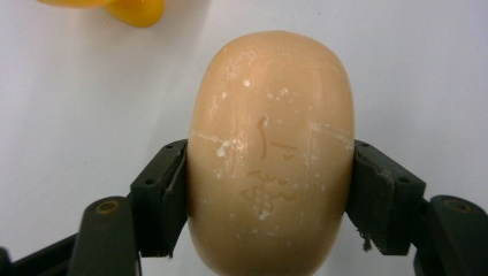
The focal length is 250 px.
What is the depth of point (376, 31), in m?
0.151
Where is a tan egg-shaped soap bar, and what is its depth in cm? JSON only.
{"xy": [272, 139], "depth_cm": 7.3}
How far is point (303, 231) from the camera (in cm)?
7.5
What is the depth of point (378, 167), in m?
0.076
